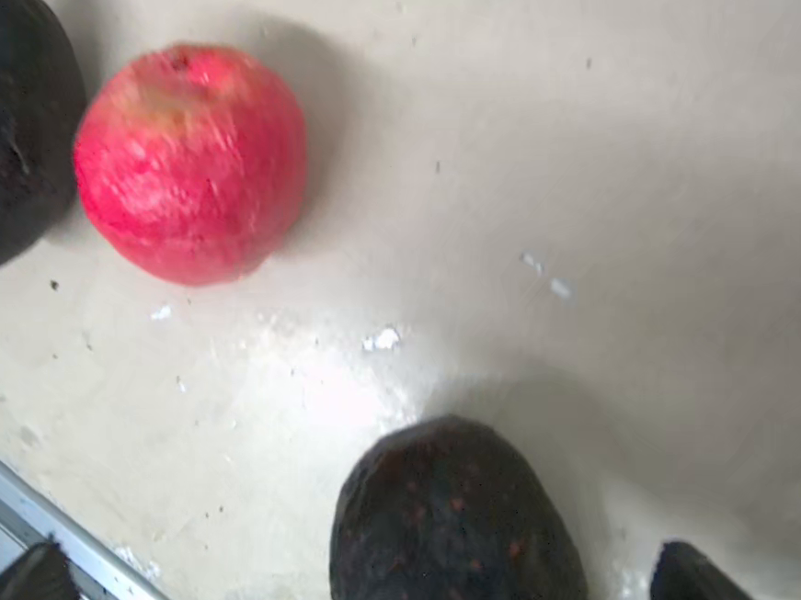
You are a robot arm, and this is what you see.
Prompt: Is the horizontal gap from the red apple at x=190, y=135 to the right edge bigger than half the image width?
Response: yes

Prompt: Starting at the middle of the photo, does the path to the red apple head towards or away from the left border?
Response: towards

